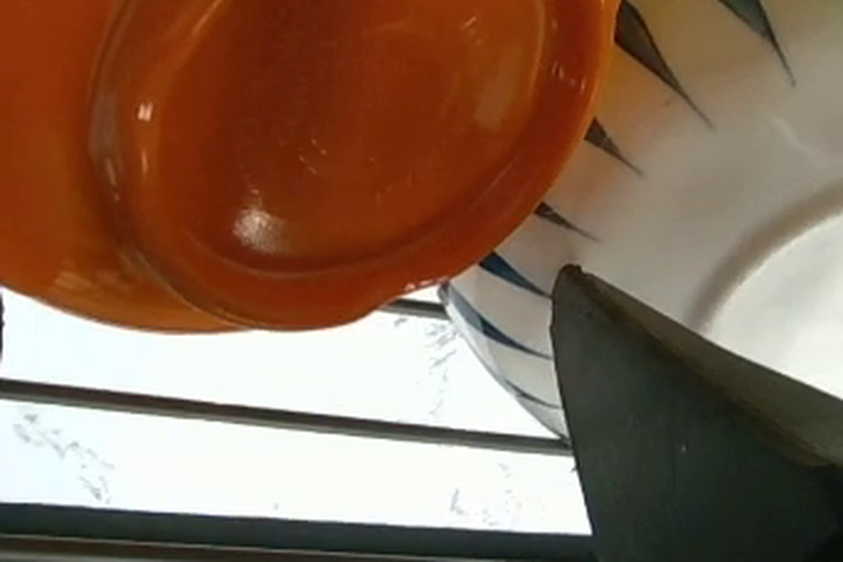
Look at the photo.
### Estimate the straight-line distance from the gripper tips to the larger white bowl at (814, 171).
8.1 centimetres.

